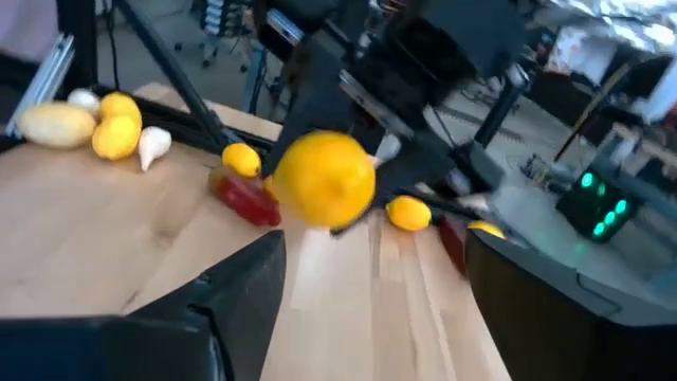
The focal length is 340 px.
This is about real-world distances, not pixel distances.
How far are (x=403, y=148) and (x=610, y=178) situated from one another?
11.603ft

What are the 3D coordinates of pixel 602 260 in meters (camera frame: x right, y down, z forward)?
(2.111, 0.573, 2.701)

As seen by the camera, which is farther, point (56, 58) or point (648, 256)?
point (648, 256)

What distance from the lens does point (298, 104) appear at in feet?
0.66

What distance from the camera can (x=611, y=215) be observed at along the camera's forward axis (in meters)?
2.83

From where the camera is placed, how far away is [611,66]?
3.49 m

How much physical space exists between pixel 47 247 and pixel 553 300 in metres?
0.42

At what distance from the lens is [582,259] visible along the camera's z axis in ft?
8.56

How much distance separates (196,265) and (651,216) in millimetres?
3983

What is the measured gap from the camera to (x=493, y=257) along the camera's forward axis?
0.09m

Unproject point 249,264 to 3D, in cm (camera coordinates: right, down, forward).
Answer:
(-2.0, 1.8, 8.0)

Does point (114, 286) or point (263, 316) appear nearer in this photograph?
point (263, 316)

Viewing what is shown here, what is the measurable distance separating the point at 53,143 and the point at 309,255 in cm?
35.5

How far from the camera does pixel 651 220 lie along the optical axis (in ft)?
9.98

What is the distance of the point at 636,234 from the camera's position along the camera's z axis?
3.08 m

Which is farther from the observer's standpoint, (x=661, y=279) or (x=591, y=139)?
(x=591, y=139)

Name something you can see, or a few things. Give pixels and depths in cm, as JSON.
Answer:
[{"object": "lemon", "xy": [322, 177], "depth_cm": 17.6}]

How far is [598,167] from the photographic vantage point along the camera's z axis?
3.06 meters
